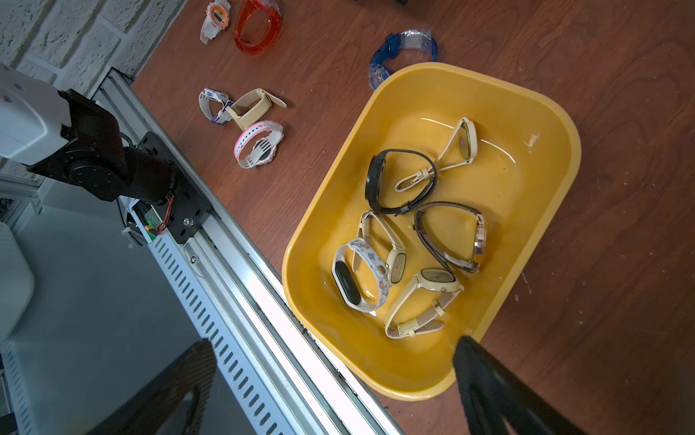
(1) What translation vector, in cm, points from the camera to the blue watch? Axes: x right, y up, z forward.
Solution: (9.3, 18.6, 28.1)
